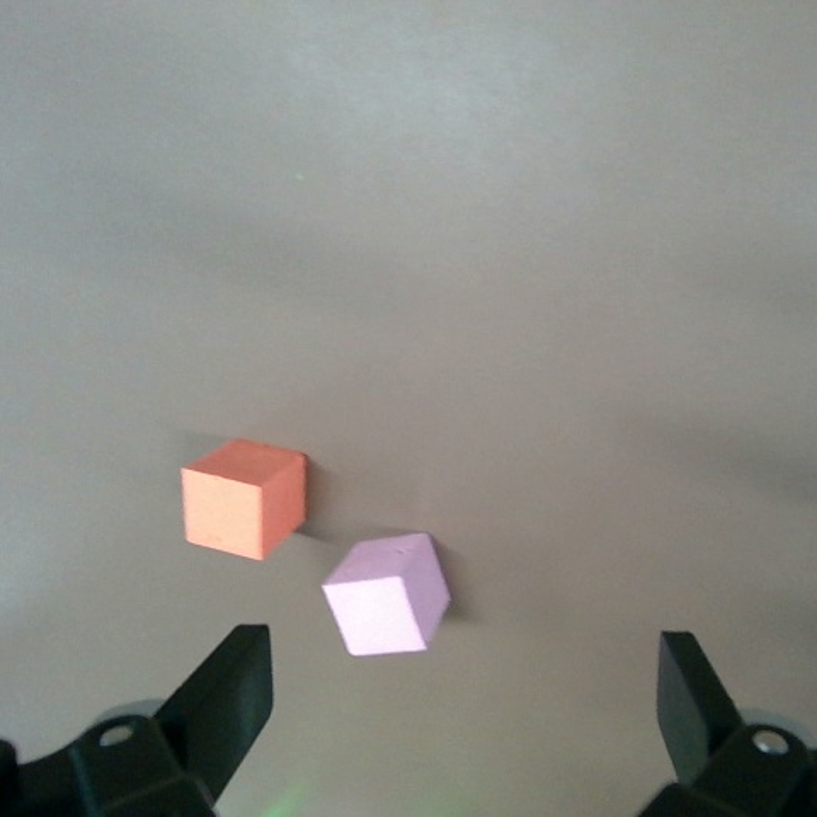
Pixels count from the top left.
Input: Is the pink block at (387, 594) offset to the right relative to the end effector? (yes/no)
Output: No
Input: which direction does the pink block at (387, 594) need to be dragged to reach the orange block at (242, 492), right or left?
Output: Left
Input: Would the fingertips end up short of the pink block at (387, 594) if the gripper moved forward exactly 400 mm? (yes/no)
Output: No
